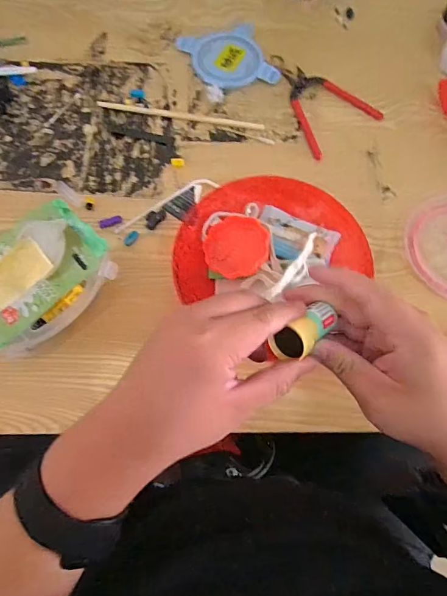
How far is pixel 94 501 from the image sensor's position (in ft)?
0.737

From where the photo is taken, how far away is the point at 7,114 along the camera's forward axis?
523 millimetres

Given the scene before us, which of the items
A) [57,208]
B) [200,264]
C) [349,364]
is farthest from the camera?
[200,264]

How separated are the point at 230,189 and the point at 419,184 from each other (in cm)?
24.3

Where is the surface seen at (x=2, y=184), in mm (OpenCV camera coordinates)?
(-275, -141, 485)

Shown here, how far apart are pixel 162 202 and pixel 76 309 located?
0.577ft

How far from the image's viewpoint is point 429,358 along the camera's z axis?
0.235 meters

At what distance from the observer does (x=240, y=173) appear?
497 mm

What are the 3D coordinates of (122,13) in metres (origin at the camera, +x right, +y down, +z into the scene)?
(-0.151, -0.426, 0.583)

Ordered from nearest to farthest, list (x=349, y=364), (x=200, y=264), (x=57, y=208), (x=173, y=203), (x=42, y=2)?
(x=349, y=364)
(x=57, y=208)
(x=200, y=264)
(x=173, y=203)
(x=42, y=2)

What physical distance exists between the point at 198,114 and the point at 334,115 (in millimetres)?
185

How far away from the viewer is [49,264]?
353 mm

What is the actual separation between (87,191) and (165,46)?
0.850ft

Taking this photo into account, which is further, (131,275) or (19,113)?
(19,113)

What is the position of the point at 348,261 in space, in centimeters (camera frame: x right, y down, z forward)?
(14.0, -4.1, 43.7)

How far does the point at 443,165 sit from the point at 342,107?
0.503 ft

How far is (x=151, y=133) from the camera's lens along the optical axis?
0.514 metres

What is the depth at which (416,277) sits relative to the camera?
458 millimetres

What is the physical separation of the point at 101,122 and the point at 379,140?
1.218ft

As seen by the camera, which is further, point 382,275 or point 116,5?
point 116,5

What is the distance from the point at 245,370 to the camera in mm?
253

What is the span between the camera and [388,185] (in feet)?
1.636

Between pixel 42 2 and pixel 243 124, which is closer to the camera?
pixel 243 124
